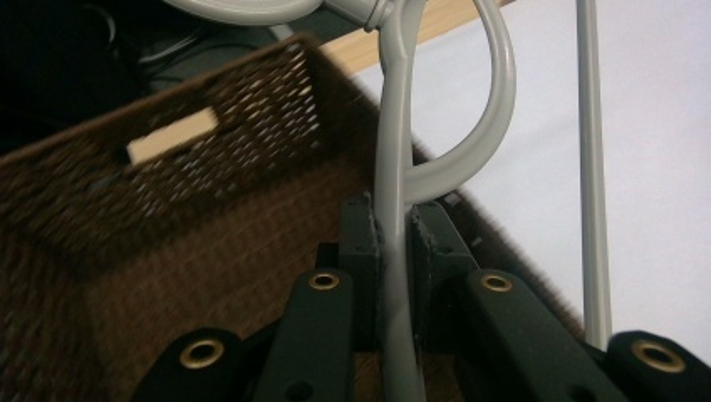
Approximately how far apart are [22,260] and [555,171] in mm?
448

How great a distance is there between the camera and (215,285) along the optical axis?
1.010 feet

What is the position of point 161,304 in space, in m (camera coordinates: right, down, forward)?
(-0.162, 0.086, 0.302)

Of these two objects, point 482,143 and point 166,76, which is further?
point 166,76

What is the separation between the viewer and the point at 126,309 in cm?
30.1

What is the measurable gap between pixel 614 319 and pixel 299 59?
325 mm

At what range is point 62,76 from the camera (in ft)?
3.58

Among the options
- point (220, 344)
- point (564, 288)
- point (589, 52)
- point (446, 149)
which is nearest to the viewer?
point (220, 344)

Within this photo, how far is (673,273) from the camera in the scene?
0.29 metres

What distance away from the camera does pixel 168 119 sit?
0.921 ft

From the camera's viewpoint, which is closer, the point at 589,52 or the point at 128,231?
the point at 128,231

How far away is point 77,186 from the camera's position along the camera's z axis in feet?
0.91

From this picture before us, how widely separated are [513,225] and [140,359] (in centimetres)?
32.9

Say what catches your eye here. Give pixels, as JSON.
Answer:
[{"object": "hanger", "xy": [394, 168]}]

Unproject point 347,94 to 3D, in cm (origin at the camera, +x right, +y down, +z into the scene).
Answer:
(-0.6, -8.1, 27.4)

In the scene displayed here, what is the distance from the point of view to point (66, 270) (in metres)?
0.30

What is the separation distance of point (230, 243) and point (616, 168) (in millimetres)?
372

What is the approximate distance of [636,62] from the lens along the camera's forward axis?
0.42 metres
